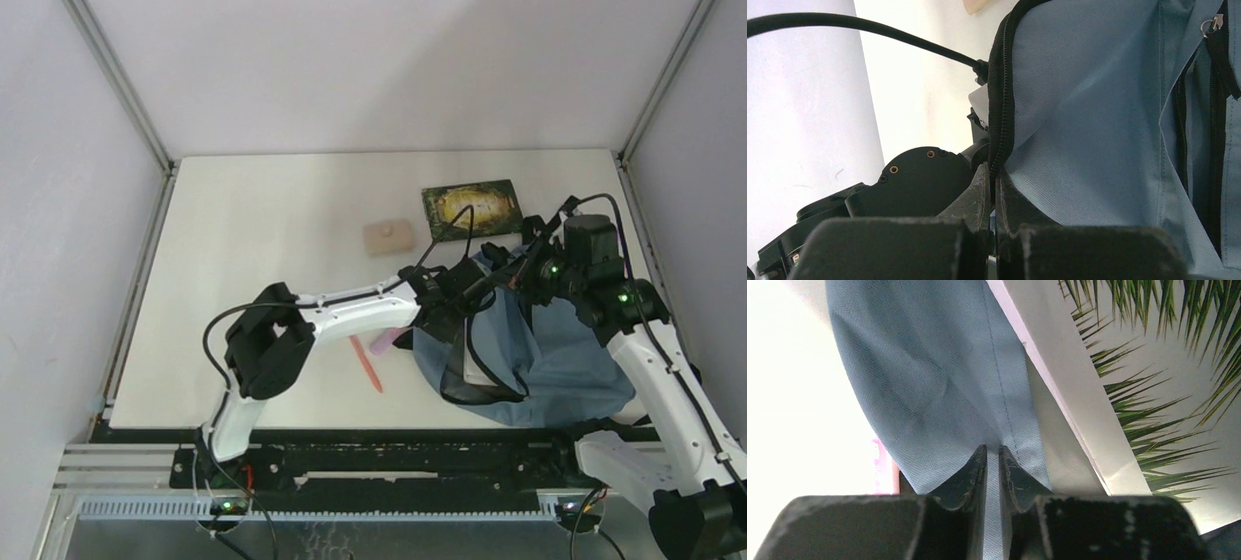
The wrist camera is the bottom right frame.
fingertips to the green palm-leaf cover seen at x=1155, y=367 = 9.2 cm.
